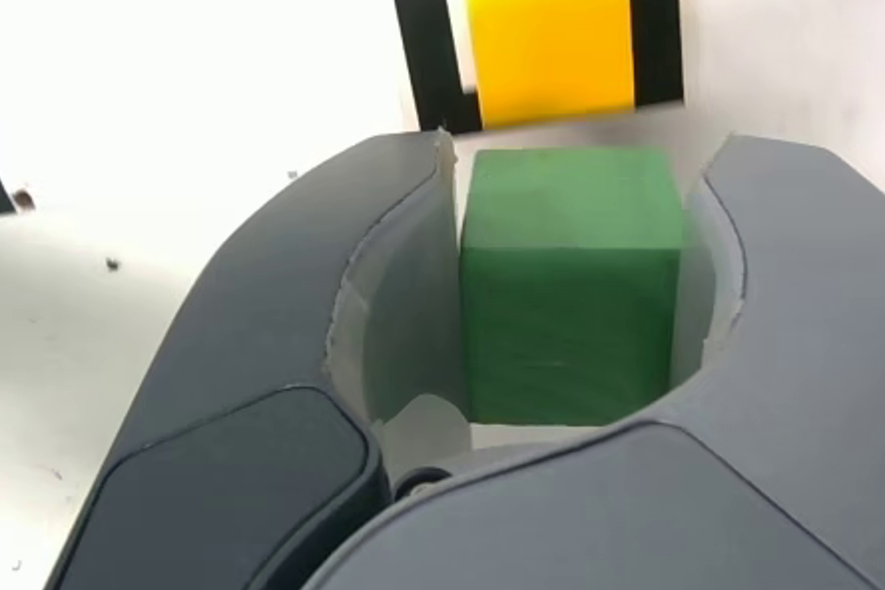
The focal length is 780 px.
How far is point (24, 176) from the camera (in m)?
0.306
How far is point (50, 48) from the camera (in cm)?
28.3
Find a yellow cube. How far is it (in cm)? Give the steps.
Location: (549, 4)
Opposite edges: (470, 34), (629, 15)
Size in pixels = √((629 - 470)² + (34 - 15)²) = 160 px
Real size ≈ 3.9 cm
Depth = focal length · real size / size in pixels = 780 · 3.9 / 160 = 19.0 cm
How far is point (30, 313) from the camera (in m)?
0.335
